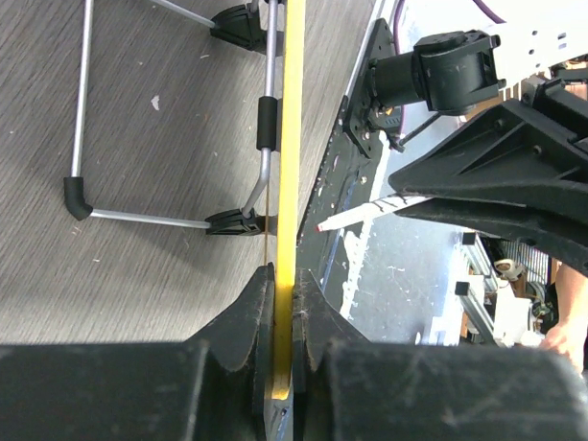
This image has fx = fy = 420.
What is the depth value of the point at column 522, row 166 (centimetres)? Format: JSON
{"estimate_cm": 22.6}
the camera and the metal stand near column 168, row 219 less than 10 cm apart? Format: JSON
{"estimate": false}
Estimate how far the metal stand near column 168, row 219 lies from the point at column 522, row 166 in the physical scene. Measure in centimetres. Format: JSON
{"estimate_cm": 22.5}
the point at column 93, row 283 vs the point at column 321, row 280, which is further away
Format: JSON
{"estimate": "point at column 321, row 280"}
